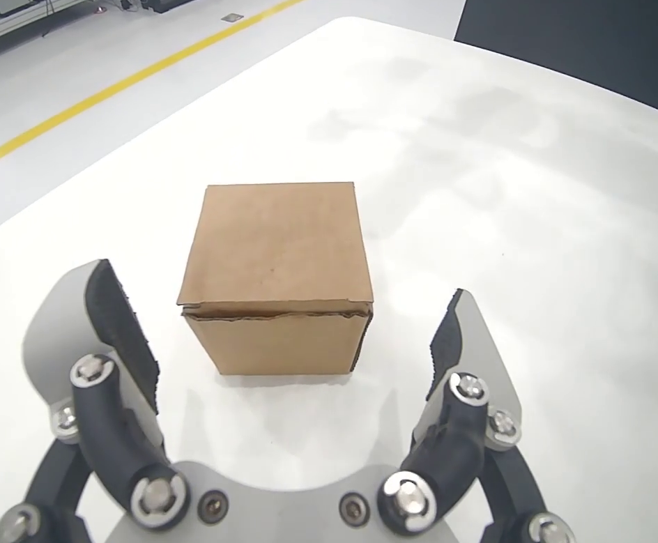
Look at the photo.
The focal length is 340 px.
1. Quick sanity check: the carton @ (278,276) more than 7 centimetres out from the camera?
yes
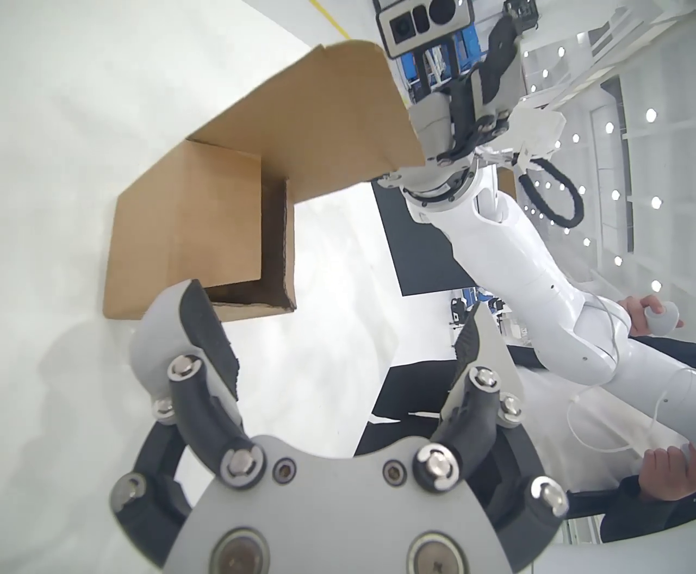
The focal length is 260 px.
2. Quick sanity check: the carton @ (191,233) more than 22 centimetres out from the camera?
no
